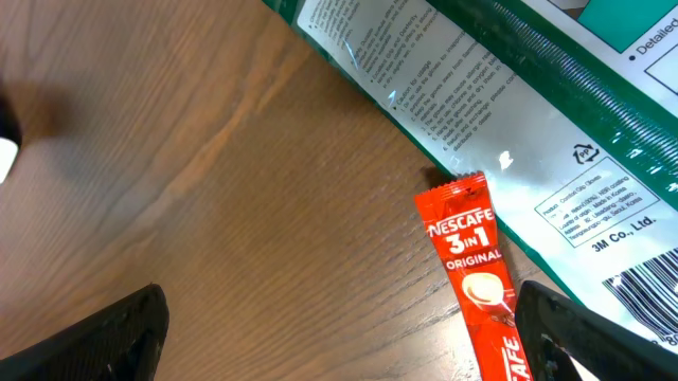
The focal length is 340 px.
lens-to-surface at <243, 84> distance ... 226 mm
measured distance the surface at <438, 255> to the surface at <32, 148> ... 428 mm
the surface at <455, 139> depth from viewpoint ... 159 mm
